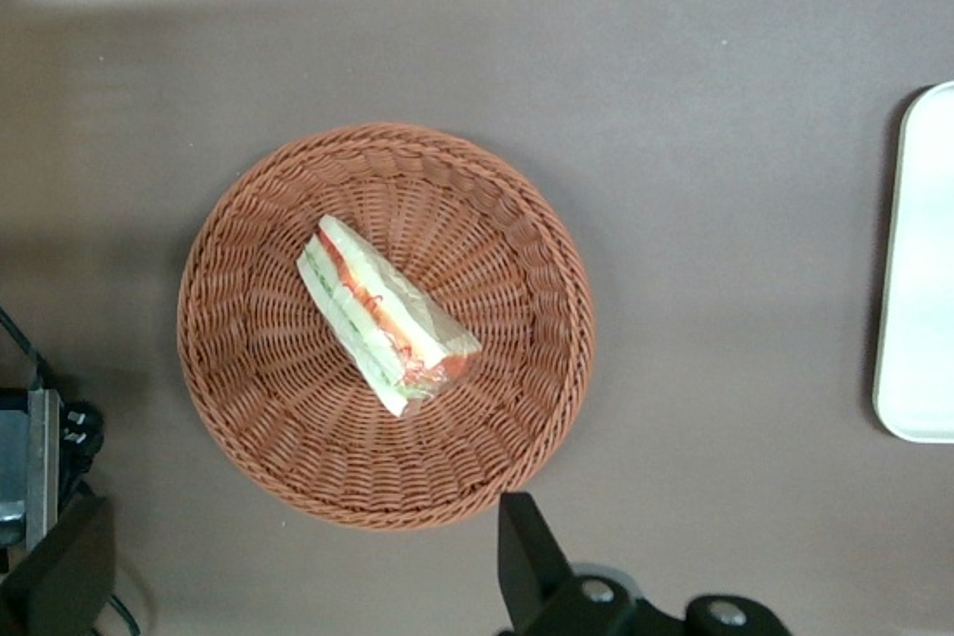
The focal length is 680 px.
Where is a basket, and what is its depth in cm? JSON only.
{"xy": [259, 381], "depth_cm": 52.8}
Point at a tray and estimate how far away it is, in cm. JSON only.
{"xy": [918, 265], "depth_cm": 49.7}
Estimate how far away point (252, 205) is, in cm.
47.6
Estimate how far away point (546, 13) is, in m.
0.49
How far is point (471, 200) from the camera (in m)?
0.49
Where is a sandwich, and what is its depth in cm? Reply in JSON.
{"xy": [383, 313], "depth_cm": 42.3}
